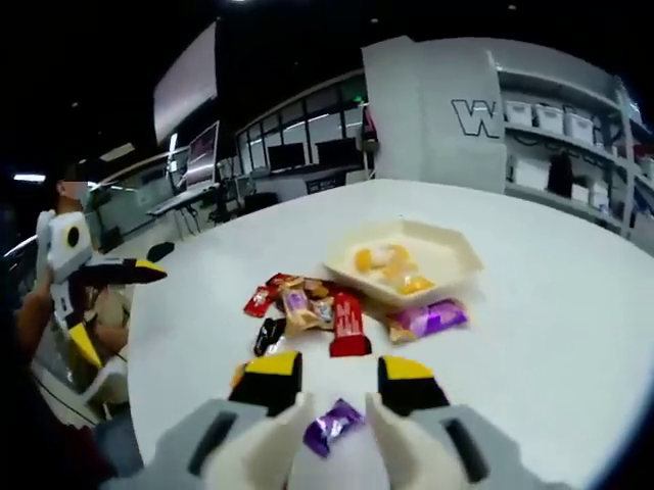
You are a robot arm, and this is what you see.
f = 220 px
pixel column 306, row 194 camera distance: 2.176 metres.
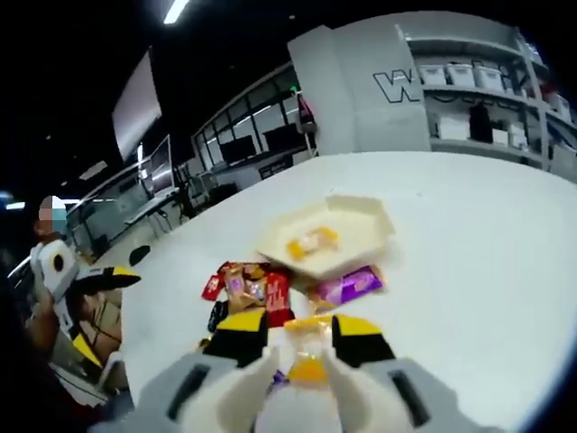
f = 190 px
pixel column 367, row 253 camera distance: 0.202 metres.
